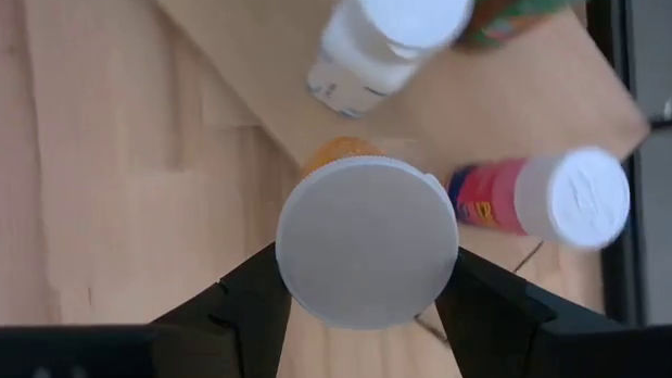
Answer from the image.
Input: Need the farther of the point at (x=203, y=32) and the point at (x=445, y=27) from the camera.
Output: point at (x=203, y=32)
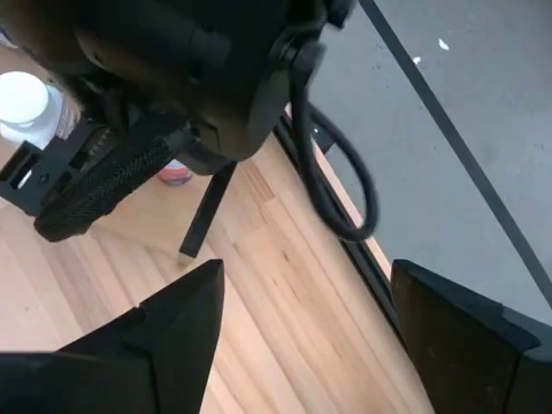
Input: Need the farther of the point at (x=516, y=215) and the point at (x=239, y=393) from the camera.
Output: point at (x=516, y=215)
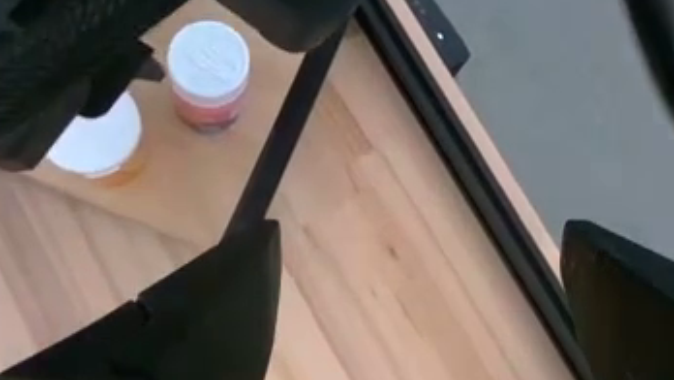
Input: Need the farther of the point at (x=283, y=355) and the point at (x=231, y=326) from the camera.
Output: point at (x=283, y=355)
